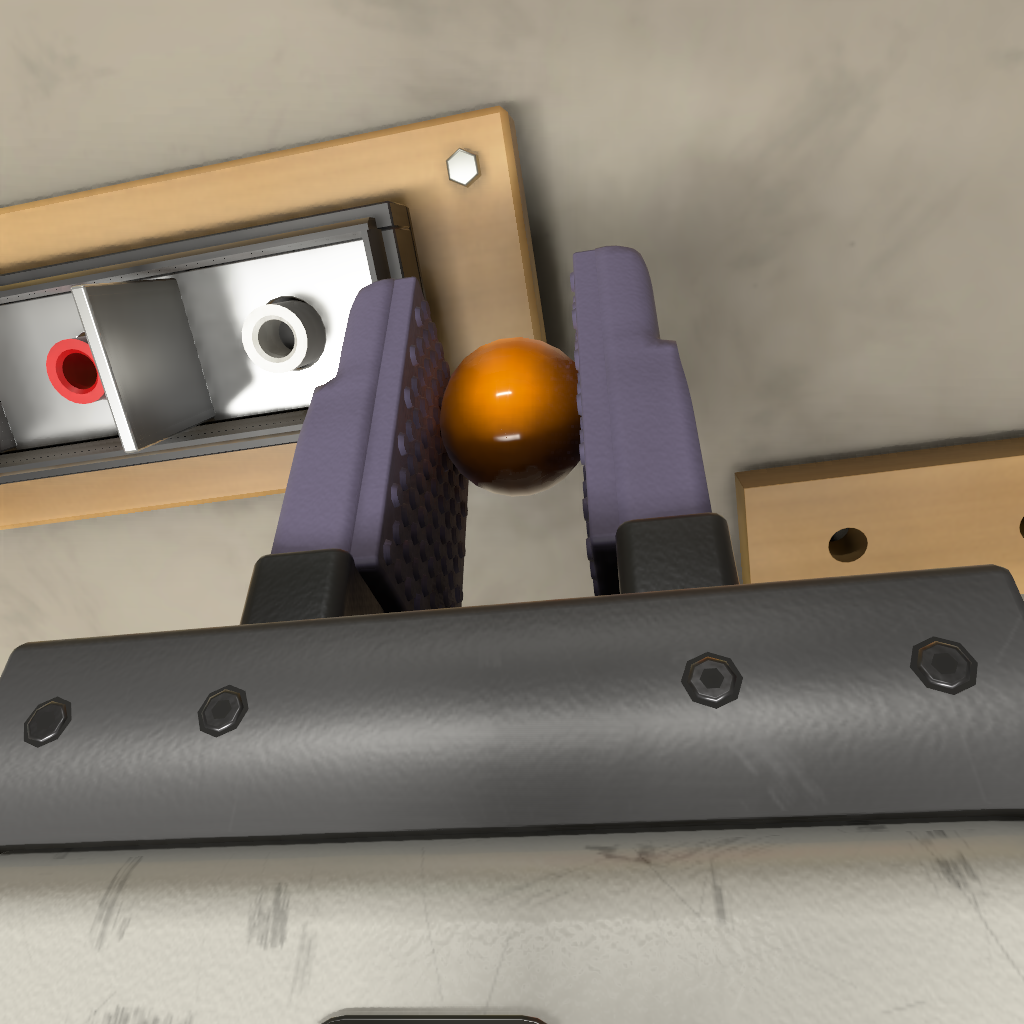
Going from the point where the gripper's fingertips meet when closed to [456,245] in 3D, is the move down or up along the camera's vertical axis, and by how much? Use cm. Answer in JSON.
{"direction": "up", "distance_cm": 5.0}

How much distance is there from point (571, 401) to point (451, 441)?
0.019 m

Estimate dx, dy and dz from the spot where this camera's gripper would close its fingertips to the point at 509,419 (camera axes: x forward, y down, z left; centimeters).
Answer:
(-2.1, 1.3, 0.1)

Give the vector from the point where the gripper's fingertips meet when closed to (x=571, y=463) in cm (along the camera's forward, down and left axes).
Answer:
(-1.3, 1.9, -0.9)

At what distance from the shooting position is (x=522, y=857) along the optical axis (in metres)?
0.057

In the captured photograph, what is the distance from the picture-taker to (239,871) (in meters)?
0.060

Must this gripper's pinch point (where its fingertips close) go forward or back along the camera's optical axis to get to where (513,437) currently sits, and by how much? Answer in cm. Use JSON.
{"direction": "back", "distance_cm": 2.1}

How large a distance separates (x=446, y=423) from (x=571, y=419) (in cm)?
1.9

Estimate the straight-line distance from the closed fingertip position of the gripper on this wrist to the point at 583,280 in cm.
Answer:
2.4

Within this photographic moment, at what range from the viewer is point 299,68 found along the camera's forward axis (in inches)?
8.89

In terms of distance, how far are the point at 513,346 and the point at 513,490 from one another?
0.85 inches

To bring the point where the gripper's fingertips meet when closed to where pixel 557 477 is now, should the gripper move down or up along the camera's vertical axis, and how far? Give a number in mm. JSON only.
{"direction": "down", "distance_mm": 21}

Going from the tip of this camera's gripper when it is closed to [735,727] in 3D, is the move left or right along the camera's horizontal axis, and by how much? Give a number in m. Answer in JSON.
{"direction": "right", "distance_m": 0.017}

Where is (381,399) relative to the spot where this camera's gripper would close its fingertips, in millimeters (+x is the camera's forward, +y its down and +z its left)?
(-29, 12, 18)

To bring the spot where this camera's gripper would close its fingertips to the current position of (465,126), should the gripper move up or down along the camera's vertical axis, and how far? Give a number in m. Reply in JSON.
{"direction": "up", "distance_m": 0.079}

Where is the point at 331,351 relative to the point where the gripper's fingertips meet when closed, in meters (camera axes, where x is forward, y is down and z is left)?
(0.097, -0.021, 0.054)

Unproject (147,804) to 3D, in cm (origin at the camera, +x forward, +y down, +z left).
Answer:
(6.5, 2.5, 3.1)

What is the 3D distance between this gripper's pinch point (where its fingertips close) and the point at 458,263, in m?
0.103

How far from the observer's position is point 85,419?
241mm

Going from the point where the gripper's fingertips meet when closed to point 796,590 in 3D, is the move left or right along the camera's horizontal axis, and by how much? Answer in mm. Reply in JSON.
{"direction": "right", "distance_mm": 24}
